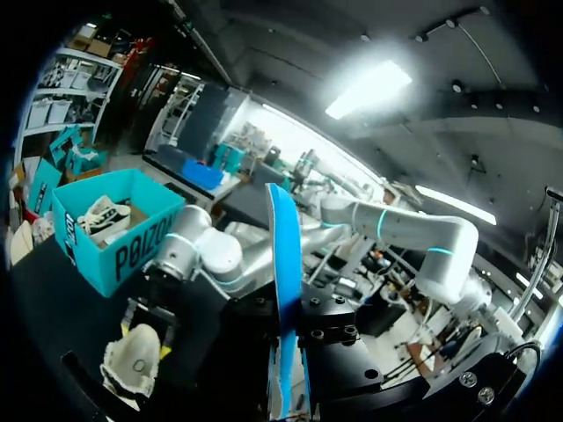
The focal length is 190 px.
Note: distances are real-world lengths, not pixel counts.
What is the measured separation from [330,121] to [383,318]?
4.845 metres

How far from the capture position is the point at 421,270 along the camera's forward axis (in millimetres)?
313

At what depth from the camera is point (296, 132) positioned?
4823 millimetres

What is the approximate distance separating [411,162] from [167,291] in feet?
16.241

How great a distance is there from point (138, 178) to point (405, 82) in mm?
2162

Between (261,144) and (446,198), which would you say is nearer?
(446,198)

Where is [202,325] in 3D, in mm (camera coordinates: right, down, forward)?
(-217, 285, 386)

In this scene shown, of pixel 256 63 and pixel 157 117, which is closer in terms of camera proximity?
pixel 157 117

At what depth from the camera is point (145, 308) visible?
289mm

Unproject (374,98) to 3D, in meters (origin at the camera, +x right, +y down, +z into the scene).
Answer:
(1.107, -1.485, 1.808)

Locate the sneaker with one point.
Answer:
(132,364)

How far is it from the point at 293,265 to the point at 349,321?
40 mm

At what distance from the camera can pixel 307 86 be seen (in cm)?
367.8

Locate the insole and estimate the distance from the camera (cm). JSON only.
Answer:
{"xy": [284, 263], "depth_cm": 8.7}

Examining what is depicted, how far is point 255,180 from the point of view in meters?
2.235

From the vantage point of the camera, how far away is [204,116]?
147.1 cm

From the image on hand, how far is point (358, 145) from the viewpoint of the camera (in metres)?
4.750

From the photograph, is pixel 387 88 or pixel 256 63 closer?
pixel 387 88

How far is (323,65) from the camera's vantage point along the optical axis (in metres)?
2.512
